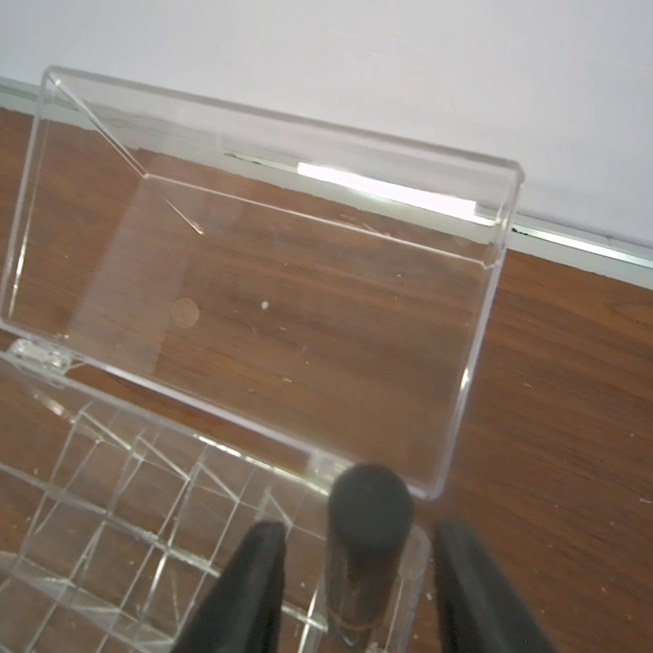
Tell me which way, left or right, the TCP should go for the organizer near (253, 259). Left.
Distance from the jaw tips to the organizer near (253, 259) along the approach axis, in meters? 0.235 meters.
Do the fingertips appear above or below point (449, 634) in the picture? Above.
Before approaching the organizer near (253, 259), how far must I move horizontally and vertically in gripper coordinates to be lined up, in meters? Left by 0.063 meters, down by 0.040 meters.
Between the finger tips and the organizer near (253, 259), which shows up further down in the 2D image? The finger tips.
